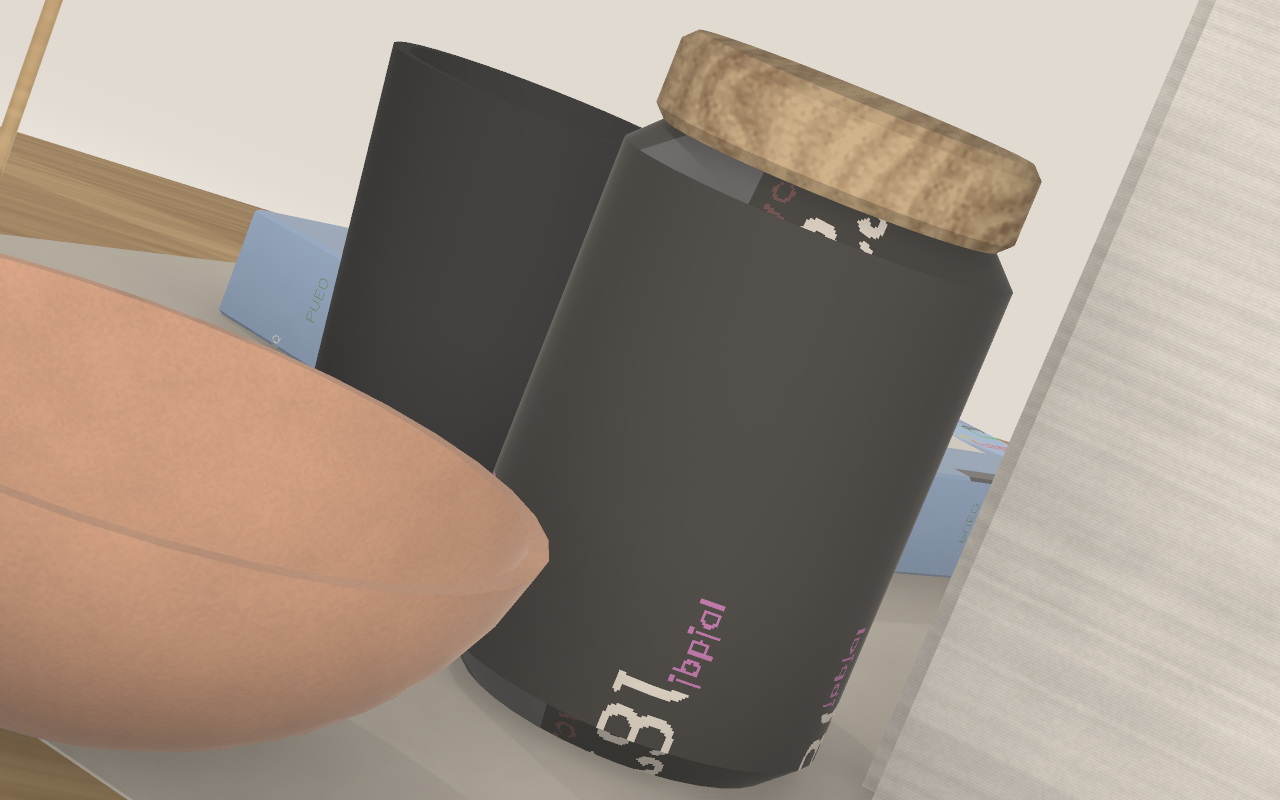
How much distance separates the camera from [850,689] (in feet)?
1.681

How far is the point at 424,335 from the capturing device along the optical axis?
0.496m

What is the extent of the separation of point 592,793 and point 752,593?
39 millimetres

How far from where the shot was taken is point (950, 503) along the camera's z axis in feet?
2.080

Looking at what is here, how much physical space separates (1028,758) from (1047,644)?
19 millimetres

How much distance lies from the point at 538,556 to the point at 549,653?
0.057m

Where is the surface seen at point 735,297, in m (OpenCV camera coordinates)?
(0.014, -0.015, 0.397)

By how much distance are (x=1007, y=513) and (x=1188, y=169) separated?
0.063m

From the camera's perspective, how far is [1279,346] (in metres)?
0.421

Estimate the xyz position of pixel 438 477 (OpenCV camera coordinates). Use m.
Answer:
(-0.030, 0.012, 0.394)

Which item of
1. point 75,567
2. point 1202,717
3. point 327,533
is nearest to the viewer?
point 75,567

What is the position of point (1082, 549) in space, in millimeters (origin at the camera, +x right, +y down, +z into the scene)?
(73, 24, 434)

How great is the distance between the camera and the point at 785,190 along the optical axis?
397 millimetres

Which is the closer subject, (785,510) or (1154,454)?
(785,510)

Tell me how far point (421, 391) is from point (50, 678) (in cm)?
19.4

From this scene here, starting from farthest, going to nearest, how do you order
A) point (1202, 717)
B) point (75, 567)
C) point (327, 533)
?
point (1202, 717), point (327, 533), point (75, 567)

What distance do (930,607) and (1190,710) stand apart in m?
0.183

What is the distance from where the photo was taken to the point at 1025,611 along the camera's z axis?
1.436 ft

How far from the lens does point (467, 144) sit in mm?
487

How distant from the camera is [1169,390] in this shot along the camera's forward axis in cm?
42.8

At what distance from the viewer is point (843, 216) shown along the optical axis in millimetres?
396

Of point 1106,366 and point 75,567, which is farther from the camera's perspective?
point 1106,366
